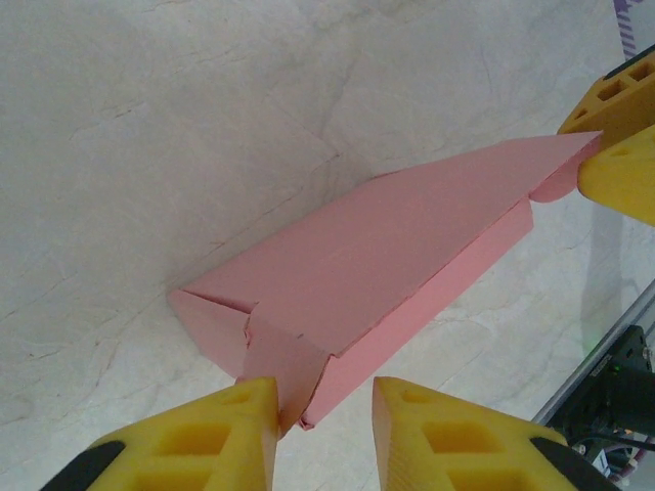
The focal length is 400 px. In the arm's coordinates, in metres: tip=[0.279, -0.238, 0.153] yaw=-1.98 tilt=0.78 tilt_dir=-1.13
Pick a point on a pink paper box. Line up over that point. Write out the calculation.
Pink paper box: pixel (317, 304)
Going straight down, the gripper lands at: (315, 394)
Offset right in the image ≈ 0.007 m
Offset up in the image ≈ 0.022 m
Image right, in the arm's axes = (cos(yaw), sin(yaw)) = (cos(-1.98), sin(-1.98)) = (-0.398, -0.917)
Image up, in the arm's axes = (-sin(yaw), cos(yaw)) = (0.917, -0.398)
Move = offset right · image right + offset up · image up = 0.007 · (-0.398, -0.917) + 0.022 · (0.917, -0.398) = (0.017, -0.015) m
Target = tip + move = (0.279, -0.238) + (0.017, -0.015) = (0.296, -0.253) m
Length of the move = √(0.017² + (-0.015)²) = 0.023 m
Lined up before the move (within 0.02 m)? 0.023 ≥ 0.02, so no
